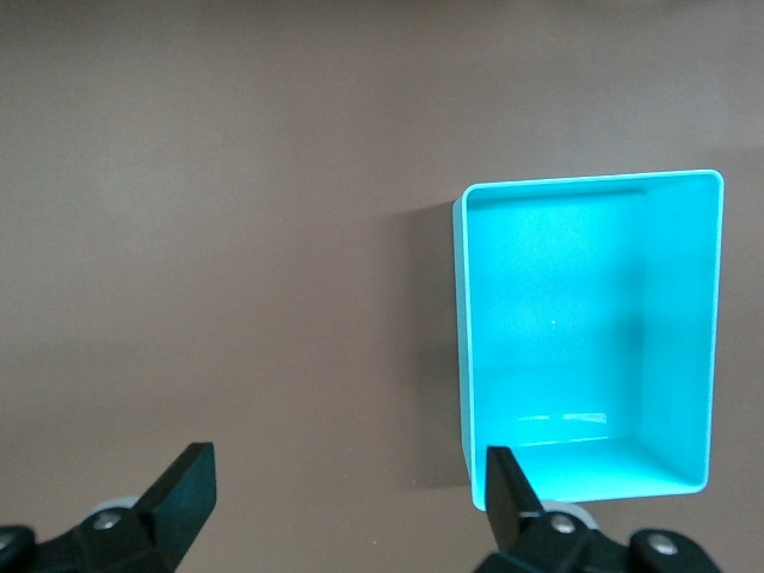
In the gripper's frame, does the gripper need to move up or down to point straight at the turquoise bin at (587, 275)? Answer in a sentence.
It's up.

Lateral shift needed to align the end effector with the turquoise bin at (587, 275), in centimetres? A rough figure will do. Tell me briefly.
Best guess: 25 centimetres to the right.

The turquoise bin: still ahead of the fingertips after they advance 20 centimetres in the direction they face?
Yes.

